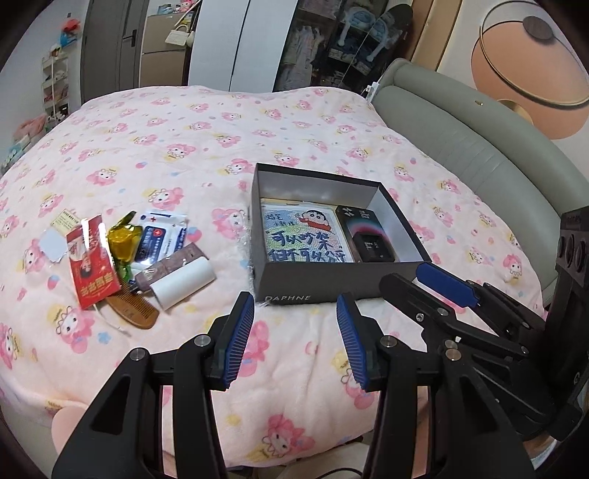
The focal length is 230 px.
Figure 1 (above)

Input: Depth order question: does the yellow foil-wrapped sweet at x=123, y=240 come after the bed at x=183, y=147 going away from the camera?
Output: Nope
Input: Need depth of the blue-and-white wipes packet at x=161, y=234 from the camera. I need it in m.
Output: 0.355
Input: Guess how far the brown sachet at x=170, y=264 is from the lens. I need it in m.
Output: 0.320
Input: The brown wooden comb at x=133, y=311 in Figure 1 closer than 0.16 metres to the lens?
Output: Nope
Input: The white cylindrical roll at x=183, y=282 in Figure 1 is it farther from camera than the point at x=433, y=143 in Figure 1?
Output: Nope
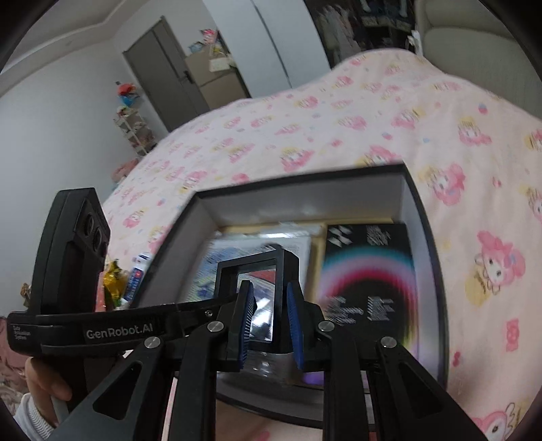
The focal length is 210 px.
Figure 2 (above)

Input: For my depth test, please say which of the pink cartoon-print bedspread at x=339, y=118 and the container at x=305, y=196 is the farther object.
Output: pink cartoon-print bedspread
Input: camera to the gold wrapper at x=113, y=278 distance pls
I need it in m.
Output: 0.345
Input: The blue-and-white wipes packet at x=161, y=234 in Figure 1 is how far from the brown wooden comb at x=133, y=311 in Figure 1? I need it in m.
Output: 0.151
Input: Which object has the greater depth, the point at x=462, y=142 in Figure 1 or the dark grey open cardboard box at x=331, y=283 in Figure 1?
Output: point at x=462, y=142 in Figure 1
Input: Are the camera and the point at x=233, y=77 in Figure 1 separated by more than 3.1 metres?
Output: Nope
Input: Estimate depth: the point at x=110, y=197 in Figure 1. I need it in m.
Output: 0.374
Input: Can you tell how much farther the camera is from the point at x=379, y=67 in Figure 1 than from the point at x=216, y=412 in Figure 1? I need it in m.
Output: 1.376
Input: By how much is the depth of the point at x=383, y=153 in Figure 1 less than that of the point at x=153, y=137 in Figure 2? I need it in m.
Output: 1.495
